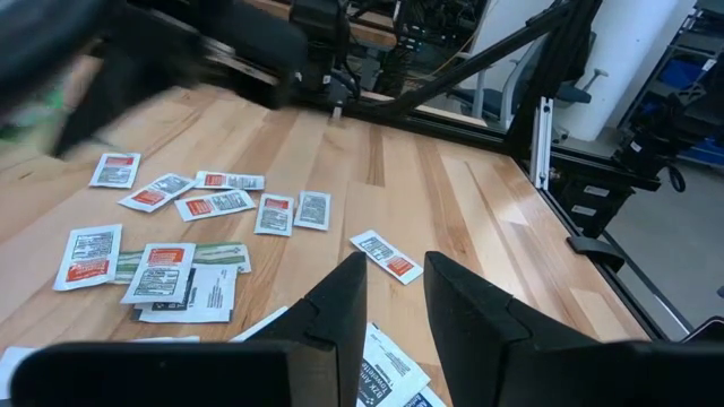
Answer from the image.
**Would moving the gripper 0.2 meters in its pointing direction leave it still before the thin white packet near (86, 270)? Answer yes or no.**
No

**Exercise: find the lateral displacement from the fingertips to the thin white packet near (86, 270). Reply in plain English.**
0.189 meters left to line up with the thin white packet near (86, 270).

**My hand camera: how far up or down to the thin white packet near (86, 270) from my aim? Tell me briefly.**
0.062 meters down in the wrist view.

